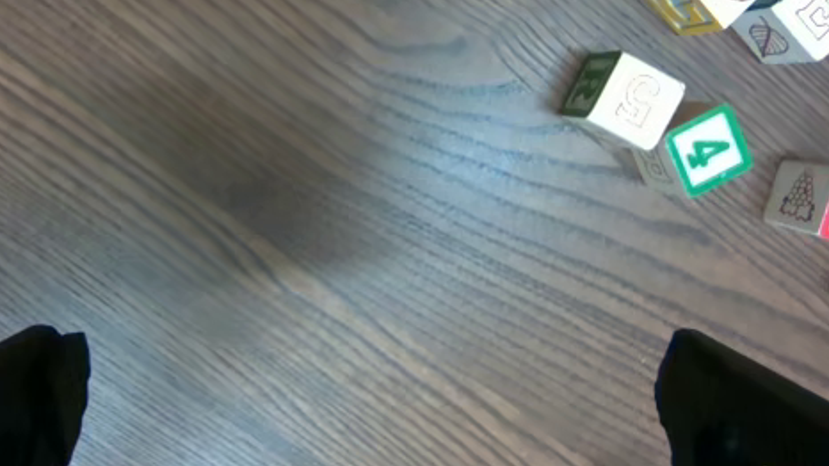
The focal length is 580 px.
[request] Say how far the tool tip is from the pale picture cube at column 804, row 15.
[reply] The pale picture cube at column 804, row 15 is 23.9 centimeters away.
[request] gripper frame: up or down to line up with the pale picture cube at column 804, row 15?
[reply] Go up.
